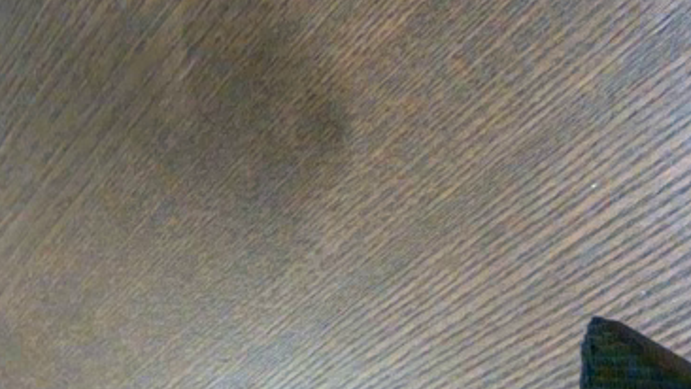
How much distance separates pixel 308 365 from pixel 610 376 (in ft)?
0.39

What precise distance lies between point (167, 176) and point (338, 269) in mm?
59

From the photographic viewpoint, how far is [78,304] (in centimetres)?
20.9

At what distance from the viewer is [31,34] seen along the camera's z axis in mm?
178

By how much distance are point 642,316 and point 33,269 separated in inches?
7.44

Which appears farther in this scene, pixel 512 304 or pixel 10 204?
pixel 10 204

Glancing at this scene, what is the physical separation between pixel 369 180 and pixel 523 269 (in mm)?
46

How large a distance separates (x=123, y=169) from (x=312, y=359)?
0.275 feet

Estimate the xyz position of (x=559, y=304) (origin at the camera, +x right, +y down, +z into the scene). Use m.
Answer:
(0.055, 0.028, 0.175)

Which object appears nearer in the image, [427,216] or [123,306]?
[427,216]

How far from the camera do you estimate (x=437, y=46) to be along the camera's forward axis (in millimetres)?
157

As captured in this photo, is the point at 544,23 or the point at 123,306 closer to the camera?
the point at 544,23

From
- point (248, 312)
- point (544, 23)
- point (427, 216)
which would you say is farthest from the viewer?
point (248, 312)

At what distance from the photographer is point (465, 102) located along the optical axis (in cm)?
16.1

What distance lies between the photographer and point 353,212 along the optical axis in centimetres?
17.7

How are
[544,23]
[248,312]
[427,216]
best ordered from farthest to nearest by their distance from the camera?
[248,312]
[427,216]
[544,23]

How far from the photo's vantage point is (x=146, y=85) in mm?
176

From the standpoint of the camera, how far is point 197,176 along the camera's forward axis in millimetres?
183

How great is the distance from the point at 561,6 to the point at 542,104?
24 millimetres

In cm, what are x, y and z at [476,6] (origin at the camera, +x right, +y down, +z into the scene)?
(3.1, -4.6, 15.3)

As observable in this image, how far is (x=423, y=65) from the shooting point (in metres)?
0.16

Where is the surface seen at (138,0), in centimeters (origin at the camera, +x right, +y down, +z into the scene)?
(-6.0, -5.6, 16.7)

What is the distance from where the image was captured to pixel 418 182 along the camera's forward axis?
17.0 centimetres
